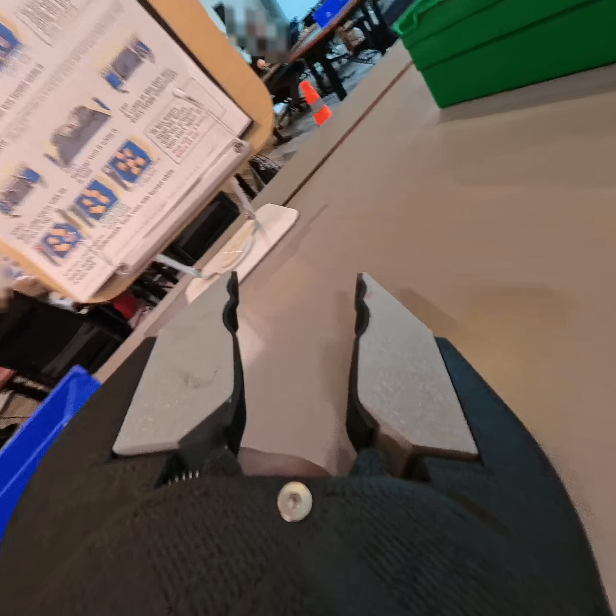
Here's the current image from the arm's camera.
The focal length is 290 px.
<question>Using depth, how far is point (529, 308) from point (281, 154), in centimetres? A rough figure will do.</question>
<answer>approximately 433 cm</answer>
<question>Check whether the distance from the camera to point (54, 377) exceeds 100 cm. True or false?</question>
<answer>true</answer>
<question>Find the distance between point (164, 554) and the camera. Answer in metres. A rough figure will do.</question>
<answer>approximately 0.04 m</answer>
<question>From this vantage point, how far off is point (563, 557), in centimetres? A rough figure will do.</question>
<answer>approximately 5 cm</answer>
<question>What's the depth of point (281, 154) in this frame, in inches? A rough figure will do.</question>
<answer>approximately 154 in</answer>
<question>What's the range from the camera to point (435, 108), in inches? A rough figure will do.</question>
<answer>approximately 14 in</answer>
